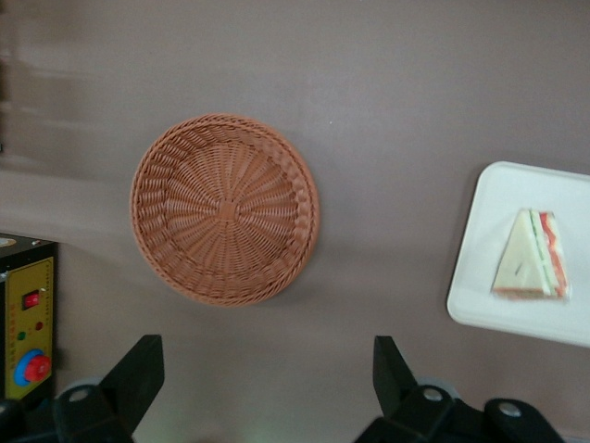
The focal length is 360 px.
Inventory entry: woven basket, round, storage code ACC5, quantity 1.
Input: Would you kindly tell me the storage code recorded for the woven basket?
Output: The storage code recorded for the woven basket is ACC5.
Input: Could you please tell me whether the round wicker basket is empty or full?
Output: Empty
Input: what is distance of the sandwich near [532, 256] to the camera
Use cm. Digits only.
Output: 56.2
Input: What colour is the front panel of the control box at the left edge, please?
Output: Yellow
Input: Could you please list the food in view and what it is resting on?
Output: A sandwich and a white tray
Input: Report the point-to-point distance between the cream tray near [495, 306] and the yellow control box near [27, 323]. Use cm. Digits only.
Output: 75.8
